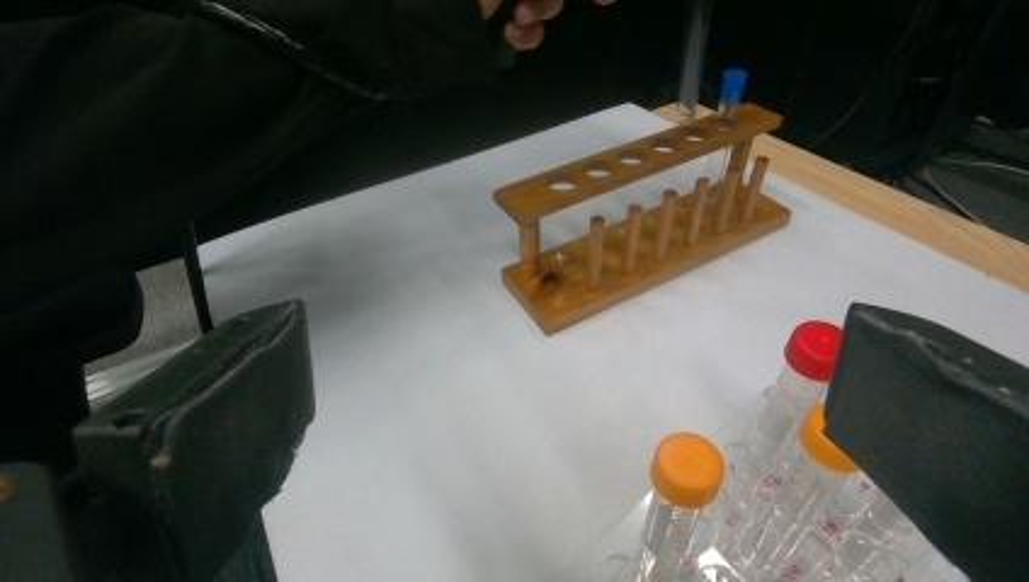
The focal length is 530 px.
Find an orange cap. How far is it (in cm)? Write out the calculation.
Location: (688, 466)
Edges: (678, 506), (696, 435)
Span in pixels = √((696 - 678)² + (506 - 435)²) = 73 px
True span ≈ 2.2 cm
Depth = focal length × true span / span in pixels = 530 × 2.2 / 73 = 16.0 cm
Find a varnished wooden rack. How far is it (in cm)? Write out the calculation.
Location: (569, 280)
Edges: (506, 267), (762, 175)
Span in pixels = √((762 - 506)² + (267 - 175)²) = 272 px
True span ≈ 20.4 cm
Depth = focal length × true span / span in pixels = 530 × 20.4 / 272 = 39.8 cm
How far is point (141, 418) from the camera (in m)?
0.054
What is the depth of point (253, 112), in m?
0.294
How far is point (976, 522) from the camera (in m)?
0.062
